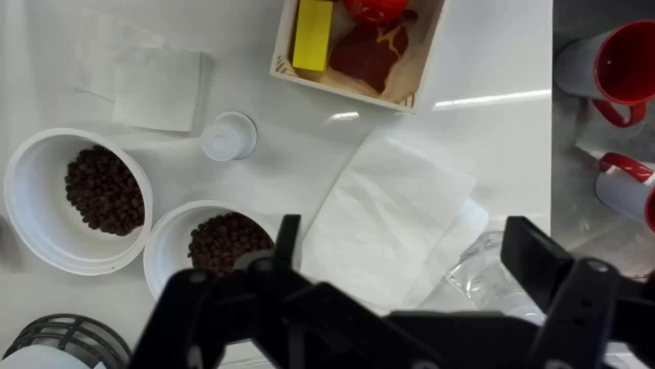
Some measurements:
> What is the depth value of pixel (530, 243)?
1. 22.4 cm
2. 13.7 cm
2
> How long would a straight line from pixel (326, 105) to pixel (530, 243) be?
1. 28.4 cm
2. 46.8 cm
1
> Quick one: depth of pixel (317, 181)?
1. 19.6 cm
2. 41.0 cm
2
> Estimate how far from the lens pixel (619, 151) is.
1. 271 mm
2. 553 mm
2
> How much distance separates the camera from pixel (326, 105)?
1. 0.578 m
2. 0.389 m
2
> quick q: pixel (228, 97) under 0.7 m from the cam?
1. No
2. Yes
2
